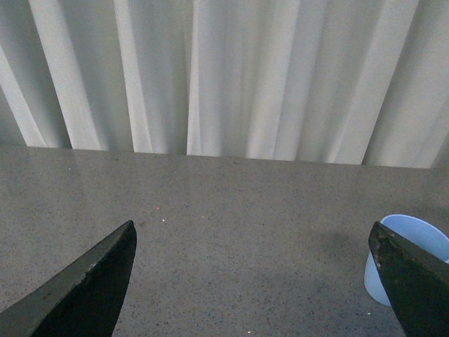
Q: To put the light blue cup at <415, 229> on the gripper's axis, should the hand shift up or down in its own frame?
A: Down
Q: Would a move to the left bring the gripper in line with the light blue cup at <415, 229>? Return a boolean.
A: False
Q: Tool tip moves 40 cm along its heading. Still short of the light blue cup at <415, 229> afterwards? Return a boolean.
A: False
